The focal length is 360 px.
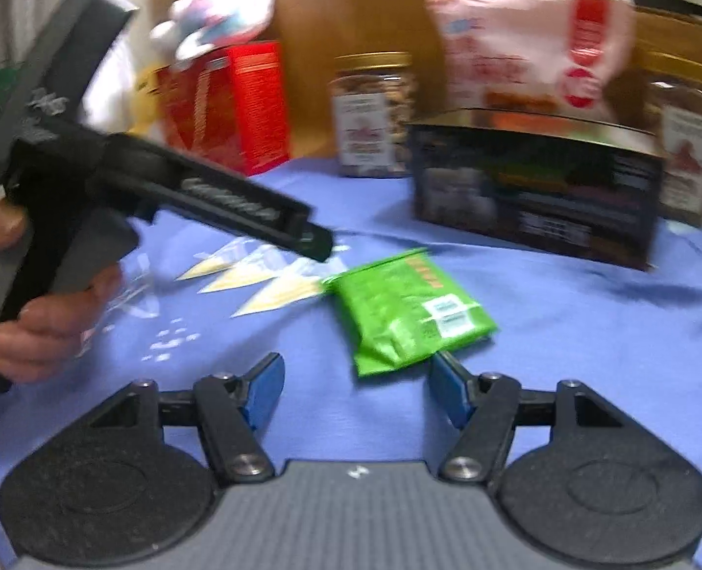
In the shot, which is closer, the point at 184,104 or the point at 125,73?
the point at 184,104

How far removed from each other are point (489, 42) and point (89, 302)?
404mm

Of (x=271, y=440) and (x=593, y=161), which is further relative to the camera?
(x=593, y=161)

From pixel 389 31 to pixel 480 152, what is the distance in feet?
0.95

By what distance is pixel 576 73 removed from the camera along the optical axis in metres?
0.26

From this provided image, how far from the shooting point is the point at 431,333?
0.16m

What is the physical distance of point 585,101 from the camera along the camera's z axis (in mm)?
260

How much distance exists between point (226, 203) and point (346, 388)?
0.09 metres

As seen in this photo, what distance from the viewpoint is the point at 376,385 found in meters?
0.16

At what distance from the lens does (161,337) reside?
0.667ft

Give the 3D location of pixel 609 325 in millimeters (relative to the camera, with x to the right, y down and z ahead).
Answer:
(137, 23, 158)

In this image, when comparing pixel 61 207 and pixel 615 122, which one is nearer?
pixel 61 207

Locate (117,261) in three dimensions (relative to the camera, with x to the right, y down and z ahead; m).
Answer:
(-0.110, -0.010, 0.146)

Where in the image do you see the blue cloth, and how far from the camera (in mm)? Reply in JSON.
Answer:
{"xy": [586, 351], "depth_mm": 150}

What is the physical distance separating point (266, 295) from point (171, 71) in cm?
46.1

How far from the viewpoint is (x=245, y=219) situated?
0.448 feet

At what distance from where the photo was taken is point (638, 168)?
16.3 cm

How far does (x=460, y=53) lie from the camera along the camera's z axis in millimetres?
327
